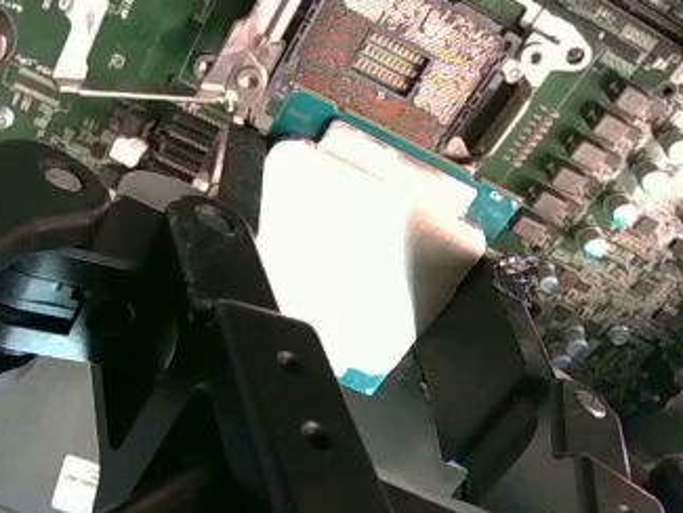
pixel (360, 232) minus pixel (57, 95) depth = -105 mm
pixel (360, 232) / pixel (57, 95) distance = 147 mm
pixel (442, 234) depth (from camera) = 156 mm
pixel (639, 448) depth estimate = 325 mm
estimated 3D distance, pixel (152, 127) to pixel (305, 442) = 194 mm
